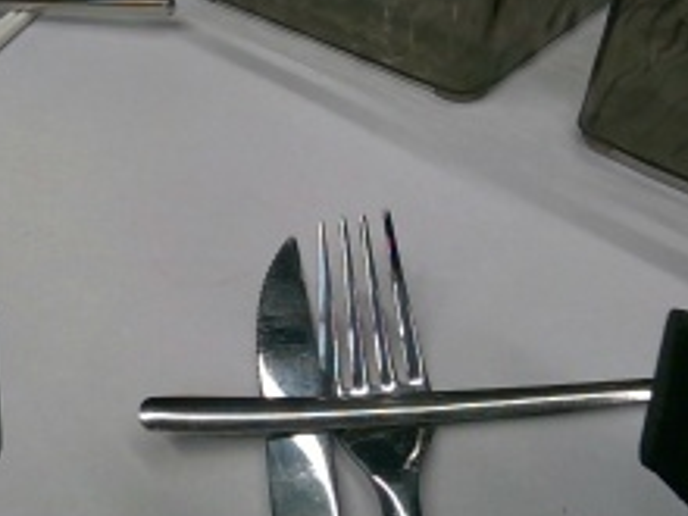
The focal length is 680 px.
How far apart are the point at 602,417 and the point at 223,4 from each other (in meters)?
0.230

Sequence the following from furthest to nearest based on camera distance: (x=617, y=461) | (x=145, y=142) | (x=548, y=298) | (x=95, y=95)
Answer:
(x=95, y=95) → (x=145, y=142) → (x=548, y=298) → (x=617, y=461)

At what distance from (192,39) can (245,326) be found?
0.510ft

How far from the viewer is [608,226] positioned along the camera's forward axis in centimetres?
19.7

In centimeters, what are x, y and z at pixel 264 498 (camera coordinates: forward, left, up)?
(14.2, 1.7, -5.1)

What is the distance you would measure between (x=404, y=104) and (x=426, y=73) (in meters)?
0.014

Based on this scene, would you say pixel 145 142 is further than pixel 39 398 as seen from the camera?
Yes

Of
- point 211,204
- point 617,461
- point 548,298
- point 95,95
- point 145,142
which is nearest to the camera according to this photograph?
point 617,461

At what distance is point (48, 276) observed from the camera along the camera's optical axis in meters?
0.188

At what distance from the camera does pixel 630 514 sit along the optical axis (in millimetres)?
140

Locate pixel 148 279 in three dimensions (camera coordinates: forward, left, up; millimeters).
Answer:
(186, 55, -6)

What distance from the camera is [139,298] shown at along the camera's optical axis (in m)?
0.181

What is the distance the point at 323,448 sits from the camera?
5.77 inches

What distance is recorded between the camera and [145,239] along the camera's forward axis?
0.647 feet

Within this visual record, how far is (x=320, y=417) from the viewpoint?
0.150 m

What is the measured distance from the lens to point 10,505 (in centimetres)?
14.0

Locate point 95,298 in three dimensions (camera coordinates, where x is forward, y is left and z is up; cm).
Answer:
(18.2, 6.9, -1.1)

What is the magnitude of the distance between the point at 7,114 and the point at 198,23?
3.50 inches

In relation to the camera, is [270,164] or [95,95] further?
[95,95]

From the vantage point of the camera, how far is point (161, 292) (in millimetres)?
182

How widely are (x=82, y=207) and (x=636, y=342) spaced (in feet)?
0.524

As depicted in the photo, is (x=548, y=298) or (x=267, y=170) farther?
(x=267, y=170)

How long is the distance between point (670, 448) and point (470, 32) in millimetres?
166
